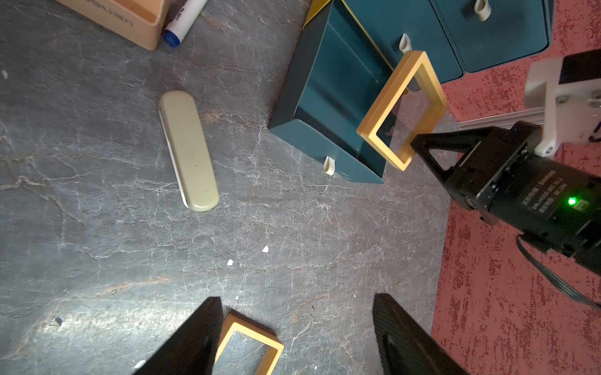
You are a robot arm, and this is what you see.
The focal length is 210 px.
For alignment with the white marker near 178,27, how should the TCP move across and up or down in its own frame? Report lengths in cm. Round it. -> 12 cm to the left, 12 cm up
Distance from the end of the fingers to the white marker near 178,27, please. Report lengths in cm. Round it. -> 25 cm
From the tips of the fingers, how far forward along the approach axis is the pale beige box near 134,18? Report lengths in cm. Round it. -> 14 cm
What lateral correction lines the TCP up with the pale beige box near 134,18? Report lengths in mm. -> 127 mm to the left
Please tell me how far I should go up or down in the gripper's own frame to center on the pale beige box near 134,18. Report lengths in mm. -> 123 mm up
